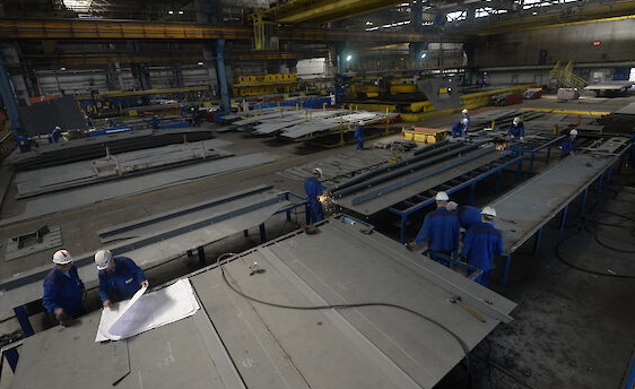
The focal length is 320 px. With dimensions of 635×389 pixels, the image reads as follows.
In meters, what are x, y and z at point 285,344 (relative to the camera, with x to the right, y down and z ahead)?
(-0.22, 1.00, 2.18)

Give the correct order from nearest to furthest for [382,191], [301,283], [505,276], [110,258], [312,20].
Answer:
[301,283], [110,258], [505,276], [382,191], [312,20]

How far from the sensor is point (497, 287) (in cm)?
484

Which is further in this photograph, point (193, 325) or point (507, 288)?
point (507, 288)

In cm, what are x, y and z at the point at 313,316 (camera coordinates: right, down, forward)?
(-3, 89, 241)

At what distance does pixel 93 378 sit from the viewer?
2.00 metres

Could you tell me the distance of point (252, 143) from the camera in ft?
47.8

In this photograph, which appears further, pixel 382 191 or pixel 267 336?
pixel 382 191

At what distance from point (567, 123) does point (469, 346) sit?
14.4 meters

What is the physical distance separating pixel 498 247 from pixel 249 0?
2521 centimetres

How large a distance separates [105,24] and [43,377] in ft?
53.4

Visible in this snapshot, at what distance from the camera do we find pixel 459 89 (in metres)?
23.7

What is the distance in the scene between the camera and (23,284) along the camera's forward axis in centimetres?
400

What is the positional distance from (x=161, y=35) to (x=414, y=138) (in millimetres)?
12682

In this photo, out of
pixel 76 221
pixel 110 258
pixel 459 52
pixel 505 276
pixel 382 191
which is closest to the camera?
pixel 110 258

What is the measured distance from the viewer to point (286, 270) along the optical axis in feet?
9.65

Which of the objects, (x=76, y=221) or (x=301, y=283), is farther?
(x=76, y=221)

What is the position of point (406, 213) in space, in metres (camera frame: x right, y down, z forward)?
(1.46, 0.30, 5.39)

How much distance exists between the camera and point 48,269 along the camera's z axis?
408 centimetres

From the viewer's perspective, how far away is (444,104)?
18.8 metres

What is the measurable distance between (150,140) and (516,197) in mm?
13262

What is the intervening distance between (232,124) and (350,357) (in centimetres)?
1511

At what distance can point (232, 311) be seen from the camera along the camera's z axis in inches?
97.7
